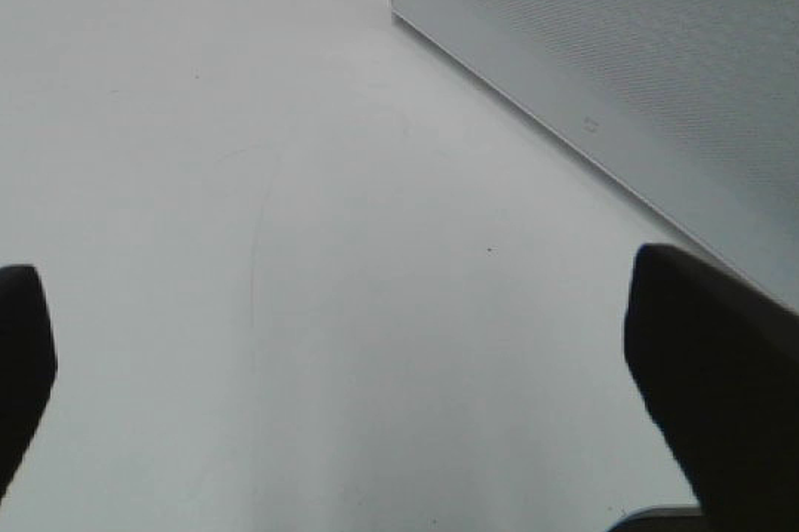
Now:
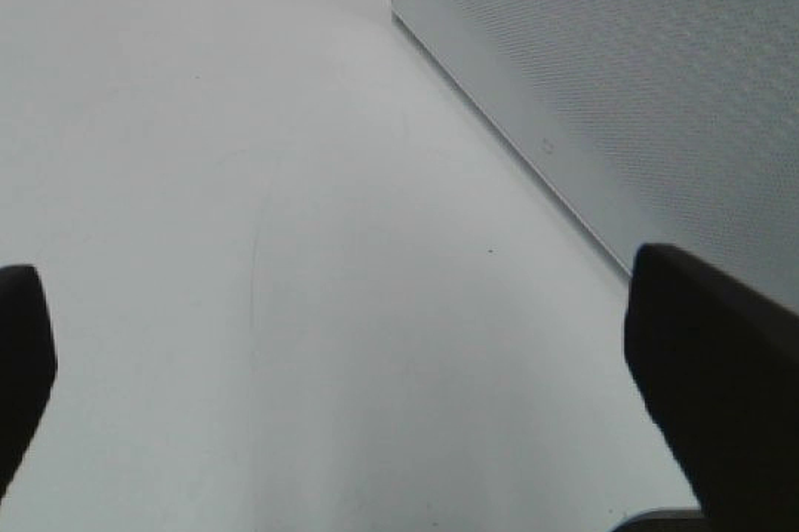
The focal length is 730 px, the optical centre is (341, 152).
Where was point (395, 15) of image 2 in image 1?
[396, 16]
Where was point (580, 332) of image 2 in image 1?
[580, 331]
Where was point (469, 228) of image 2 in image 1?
[469, 228]
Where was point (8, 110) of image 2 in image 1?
[8, 110]
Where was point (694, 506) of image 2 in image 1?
[693, 503]
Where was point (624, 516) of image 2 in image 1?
[624, 513]
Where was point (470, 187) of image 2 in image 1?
[470, 186]
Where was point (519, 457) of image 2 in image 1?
[519, 455]
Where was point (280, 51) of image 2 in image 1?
[281, 50]
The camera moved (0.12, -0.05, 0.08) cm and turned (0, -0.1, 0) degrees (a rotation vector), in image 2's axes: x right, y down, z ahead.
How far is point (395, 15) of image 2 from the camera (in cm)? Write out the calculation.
In image 1: (396, 16)
Lens distortion: small
With the camera's turn undone = (396, 16) rotated by (0, 0.1, 0) degrees = (397, 16)
Parallax in x = 397 − 395 = 2 px, too small to triangulate
Estimated depth ≈ 55.6 cm
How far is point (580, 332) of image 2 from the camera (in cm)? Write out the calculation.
In image 1: (580, 331)
Lens distortion: small
With the camera's turn undone = (580, 331) rotated by (0, 0.1, 0) degrees = (581, 331)
Parallax in x = 581 − 580 = 1 px, too small to triangulate
Estimated depth ≈ 39.1 cm
